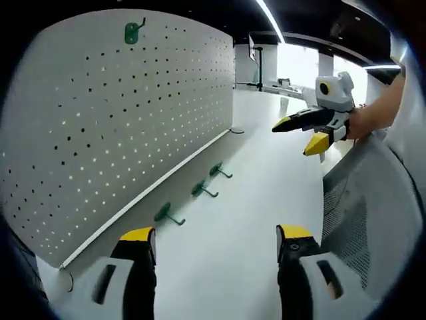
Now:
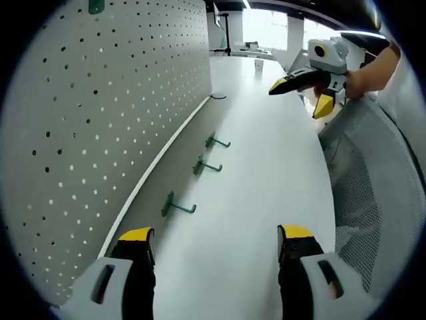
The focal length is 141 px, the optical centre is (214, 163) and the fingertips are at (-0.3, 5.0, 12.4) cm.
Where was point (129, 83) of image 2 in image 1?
[153, 107]
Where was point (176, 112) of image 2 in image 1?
[191, 139]
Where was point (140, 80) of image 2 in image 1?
[163, 106]
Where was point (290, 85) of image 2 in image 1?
[295, 124]
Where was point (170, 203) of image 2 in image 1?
[165, 213]
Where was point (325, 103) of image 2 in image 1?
[319, 140]
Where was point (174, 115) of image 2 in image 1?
[189, 142]
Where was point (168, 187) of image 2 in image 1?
[167, 200]
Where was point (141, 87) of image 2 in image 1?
[163, 113]
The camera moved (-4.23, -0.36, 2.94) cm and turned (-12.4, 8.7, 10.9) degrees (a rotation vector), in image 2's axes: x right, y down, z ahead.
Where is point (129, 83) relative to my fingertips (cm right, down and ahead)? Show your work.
Same point in image 1: (153, 107)
Lens distortion: too large to triangulate
Depth ≈ 15.4 cm
Right of the camera ≈ -12.5 cm
Down from the camera ≈ -11.7 cm
From the fingertips = (right, down, depth) - fingertips = (-12.5, -11.7, 15.4) - (-0.3, 5.0, 12.4) = (-12.2, -16.7, 3.0) cm
Between the fingers? no
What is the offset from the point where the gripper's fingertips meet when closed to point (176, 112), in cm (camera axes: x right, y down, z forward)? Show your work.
Same point in image 1: (191, 139)
Lens distortion: too large to triangulate
Depth ≈ 29.9 cm
Right of the camera ≈ -8.8 cm
Down from the camera ≈ -11.6 cm
From the fingertips = (right, down, depth) - fingertips = (-8.8, -11.6, 29.9) - (-0.3, 5.0, 12.4) = (-8.5, -16.6, 17.5) cm
Between the fingers? no
